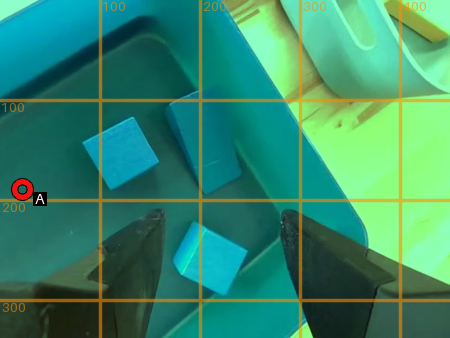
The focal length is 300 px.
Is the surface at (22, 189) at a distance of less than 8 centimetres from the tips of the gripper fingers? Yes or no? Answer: No
